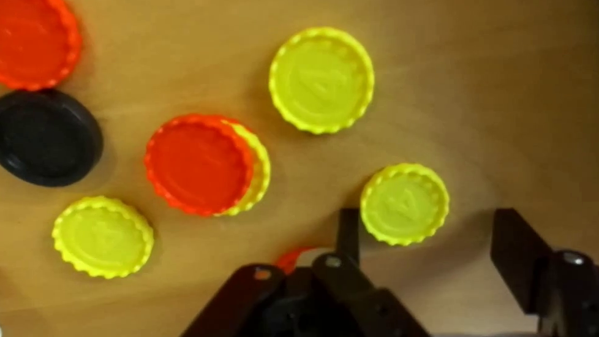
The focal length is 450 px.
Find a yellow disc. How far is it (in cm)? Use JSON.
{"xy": [405, 204], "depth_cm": 16.0}
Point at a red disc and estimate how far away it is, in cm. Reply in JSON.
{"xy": [16, 29], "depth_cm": 12.3}
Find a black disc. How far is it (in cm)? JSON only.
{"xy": [43, 136], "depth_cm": 13.7}
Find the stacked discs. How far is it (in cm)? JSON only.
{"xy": [199, 165], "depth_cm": 13.7}
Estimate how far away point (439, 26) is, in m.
0.135
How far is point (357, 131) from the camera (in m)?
0.150
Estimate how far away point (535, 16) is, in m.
0.135
